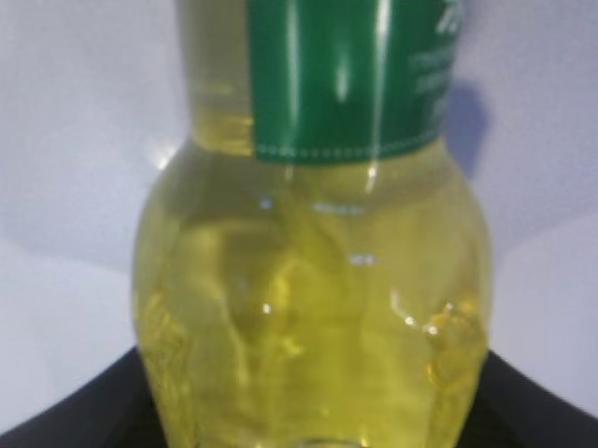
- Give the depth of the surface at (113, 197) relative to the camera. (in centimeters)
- Roughly 12.8 centimeters
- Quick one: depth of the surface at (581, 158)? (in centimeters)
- Roughly 12.3 centimeters
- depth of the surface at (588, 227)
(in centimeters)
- Roughly 13.5 centimeters
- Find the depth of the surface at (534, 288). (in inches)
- Roughly 5.8 inches
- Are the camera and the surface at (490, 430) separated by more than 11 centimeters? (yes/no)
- No
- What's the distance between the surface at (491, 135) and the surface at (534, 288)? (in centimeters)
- Roughly 5.7 centimeters
